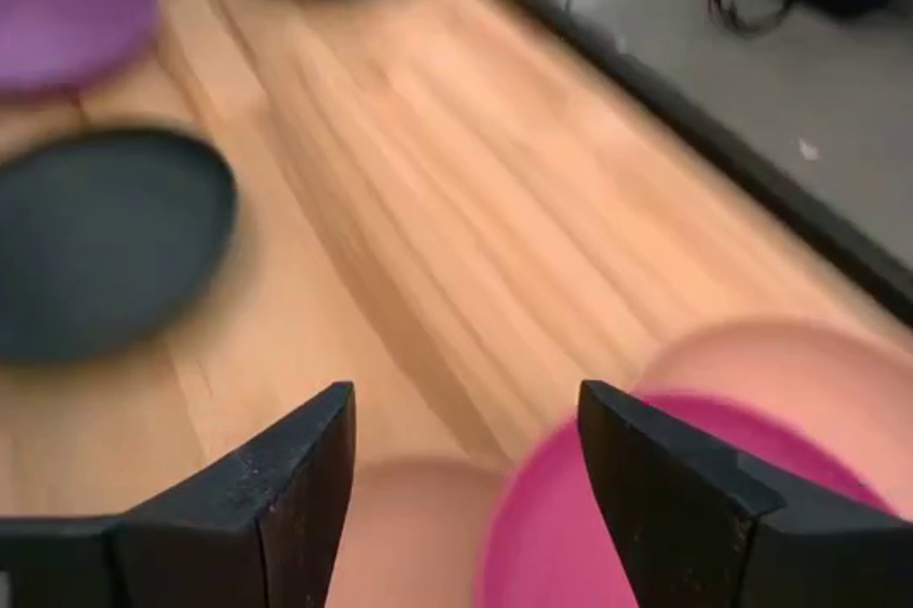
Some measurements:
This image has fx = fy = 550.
(1) Estimate the left/right move needed to align the gripper with the pink plate at (552, 564). Report lengths in centimetres.
Solution: right by 4.2 centimeters
(2) How far forward is the pink plate at (552, 564), measured from the fingertips along where the gripper points in centimetres?
Solution: about 7.7 centimeters
